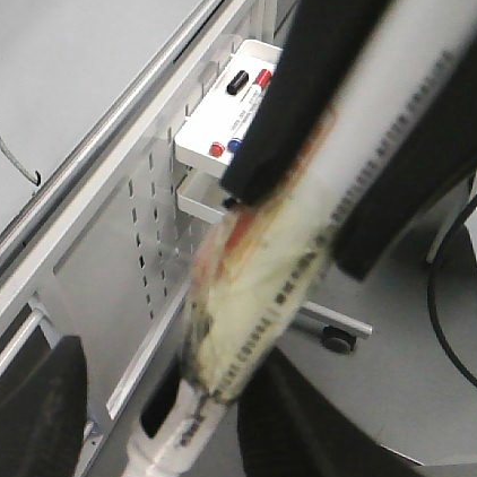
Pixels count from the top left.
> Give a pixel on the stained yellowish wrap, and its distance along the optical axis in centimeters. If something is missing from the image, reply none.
(x=265, y=287), 9 centimeters
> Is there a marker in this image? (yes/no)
yes
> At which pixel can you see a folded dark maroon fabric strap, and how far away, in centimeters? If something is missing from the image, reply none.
none
